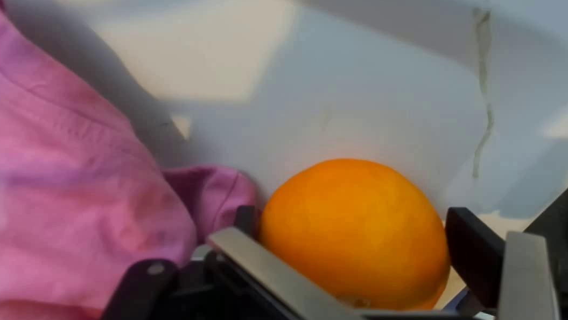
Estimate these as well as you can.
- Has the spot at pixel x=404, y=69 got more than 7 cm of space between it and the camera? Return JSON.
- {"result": true}
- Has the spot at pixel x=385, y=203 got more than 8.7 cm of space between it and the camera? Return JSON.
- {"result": true}
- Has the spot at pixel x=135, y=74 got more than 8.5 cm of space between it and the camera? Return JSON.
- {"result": true}
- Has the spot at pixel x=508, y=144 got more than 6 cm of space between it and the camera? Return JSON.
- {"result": true}
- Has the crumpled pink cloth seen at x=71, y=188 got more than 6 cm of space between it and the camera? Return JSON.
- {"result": true}
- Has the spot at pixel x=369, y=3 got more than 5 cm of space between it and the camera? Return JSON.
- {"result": true}
